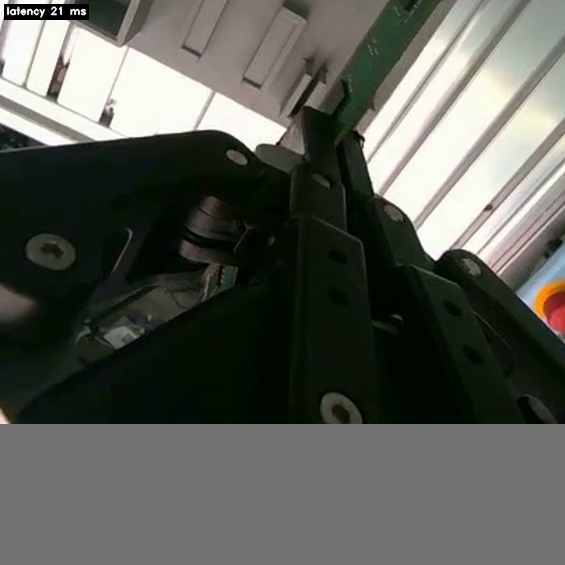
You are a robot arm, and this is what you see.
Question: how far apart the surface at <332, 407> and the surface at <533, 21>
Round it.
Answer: About 0.34 m apart.

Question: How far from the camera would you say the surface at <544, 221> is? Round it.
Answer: About 0.42 m from the camera.

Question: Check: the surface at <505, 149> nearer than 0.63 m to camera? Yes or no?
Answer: yes

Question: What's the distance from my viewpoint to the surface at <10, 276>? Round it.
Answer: I'd say 0.07 m.

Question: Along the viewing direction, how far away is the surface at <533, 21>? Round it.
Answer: Its depth is about 0.33 m.

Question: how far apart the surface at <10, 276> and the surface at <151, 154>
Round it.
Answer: Roughly 0.04 m in a straight line.

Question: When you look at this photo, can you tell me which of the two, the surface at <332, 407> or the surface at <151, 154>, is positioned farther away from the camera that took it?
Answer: The more distant is the surface at <151, 154>.

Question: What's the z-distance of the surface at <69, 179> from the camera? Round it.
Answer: It's roughly 0.09 m from the lens.

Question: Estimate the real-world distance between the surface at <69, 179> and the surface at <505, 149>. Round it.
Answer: About 0.35 m, straight-line.

